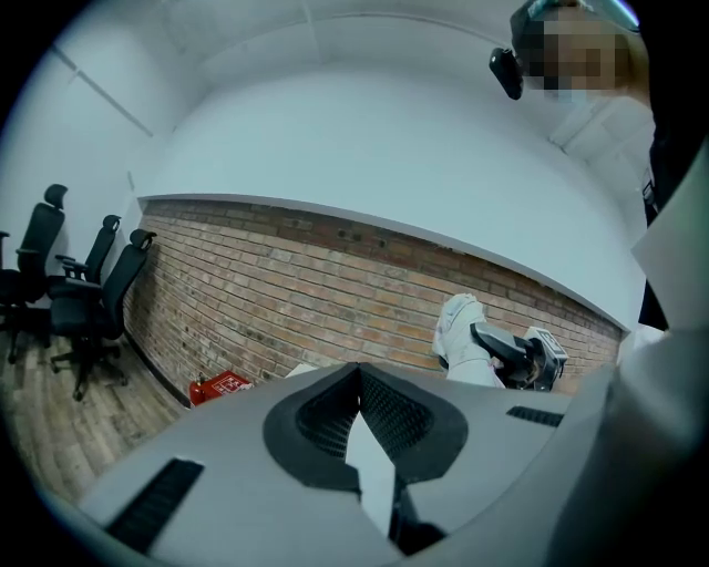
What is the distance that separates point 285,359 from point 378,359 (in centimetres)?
43.2

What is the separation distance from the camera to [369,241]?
758 millimetres

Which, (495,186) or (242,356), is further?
(242,356)

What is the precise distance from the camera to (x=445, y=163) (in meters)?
0.619

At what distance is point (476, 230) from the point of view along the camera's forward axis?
586 mm

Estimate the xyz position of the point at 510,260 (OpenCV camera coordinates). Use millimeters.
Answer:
(677, -96, 576)

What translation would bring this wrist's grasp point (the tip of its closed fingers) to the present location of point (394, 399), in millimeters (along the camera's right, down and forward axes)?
(11, 3, -39)

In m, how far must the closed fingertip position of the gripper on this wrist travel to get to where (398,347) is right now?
0.650

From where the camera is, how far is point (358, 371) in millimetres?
99

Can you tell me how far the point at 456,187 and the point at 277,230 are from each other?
2.878ft

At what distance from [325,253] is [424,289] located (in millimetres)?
486

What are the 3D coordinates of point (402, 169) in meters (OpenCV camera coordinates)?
(0.204, -0.490, 0.631)

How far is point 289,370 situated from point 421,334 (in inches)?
24.74

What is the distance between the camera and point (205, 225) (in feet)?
2.764

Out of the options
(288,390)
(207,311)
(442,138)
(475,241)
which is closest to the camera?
(288,390)

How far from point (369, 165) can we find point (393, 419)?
0.819 metres

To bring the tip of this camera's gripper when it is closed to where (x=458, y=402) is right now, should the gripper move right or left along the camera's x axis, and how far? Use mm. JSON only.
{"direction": "right", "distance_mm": 35}

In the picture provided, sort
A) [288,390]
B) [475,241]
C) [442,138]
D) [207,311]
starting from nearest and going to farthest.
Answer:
1. [288,390]
2. [475,241]
3. [442,138]
4. [207,311]

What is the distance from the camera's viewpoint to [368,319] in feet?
2.348

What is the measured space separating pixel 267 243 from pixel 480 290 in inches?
42.76

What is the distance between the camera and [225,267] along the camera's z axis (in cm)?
79.2

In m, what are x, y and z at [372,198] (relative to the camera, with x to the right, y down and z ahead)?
(0.069, -0.337, 0.627)

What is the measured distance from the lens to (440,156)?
624 mm

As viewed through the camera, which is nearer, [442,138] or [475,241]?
[475,241]

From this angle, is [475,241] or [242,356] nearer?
[475,241]

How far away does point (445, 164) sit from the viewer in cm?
61.8

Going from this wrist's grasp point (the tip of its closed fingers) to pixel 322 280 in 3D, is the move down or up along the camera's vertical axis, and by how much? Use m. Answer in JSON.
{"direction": "up", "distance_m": 0.062}
